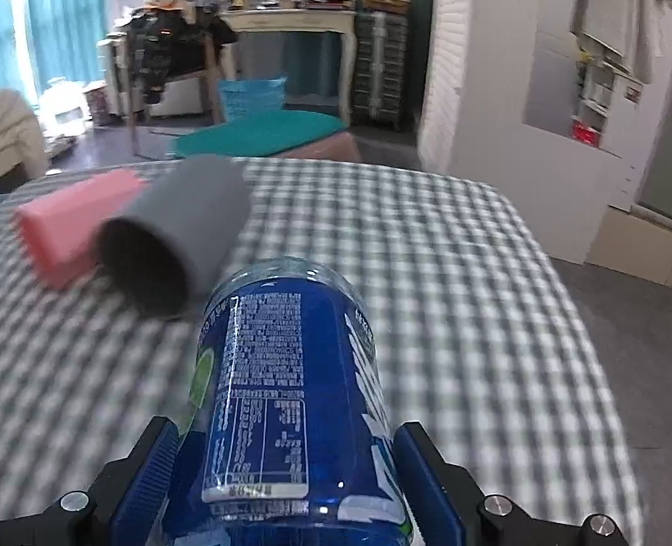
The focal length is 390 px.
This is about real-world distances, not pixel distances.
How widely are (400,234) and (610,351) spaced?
105.7 cm

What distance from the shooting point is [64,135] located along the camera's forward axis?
79.00 inches

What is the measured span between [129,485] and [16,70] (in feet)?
13.140

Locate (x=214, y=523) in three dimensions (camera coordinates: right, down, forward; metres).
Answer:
(-0.025, 0.053, 0.067)

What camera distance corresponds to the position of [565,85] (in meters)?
2.429

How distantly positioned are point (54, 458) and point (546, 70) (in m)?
3.296

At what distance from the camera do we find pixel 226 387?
0.317 feet

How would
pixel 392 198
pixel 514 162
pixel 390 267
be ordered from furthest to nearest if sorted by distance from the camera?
pixel 514 162
pixel 392 198
pixel 390 267

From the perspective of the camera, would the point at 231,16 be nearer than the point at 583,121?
Yes

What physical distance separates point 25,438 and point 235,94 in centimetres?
194.4

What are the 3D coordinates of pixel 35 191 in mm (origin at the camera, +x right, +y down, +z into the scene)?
(-348, -111, 356)

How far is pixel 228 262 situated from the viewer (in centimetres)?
26.2

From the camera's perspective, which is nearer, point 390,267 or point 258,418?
point 258,418

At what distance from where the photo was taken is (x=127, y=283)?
8.58 inches

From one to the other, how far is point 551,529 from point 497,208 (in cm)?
34.4

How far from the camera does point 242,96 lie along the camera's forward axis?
1.789m

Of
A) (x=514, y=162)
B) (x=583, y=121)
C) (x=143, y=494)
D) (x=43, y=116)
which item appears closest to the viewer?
(x=143, y=494)

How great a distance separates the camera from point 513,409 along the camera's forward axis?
18.5cm

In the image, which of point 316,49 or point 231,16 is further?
point 316,49

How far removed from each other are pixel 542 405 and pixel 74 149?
267.9cm

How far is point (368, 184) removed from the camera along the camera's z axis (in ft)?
1.200

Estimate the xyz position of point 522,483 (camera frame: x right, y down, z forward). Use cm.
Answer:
(9.3, 9.5, 15.1)

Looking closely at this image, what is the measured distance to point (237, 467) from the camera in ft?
0.245
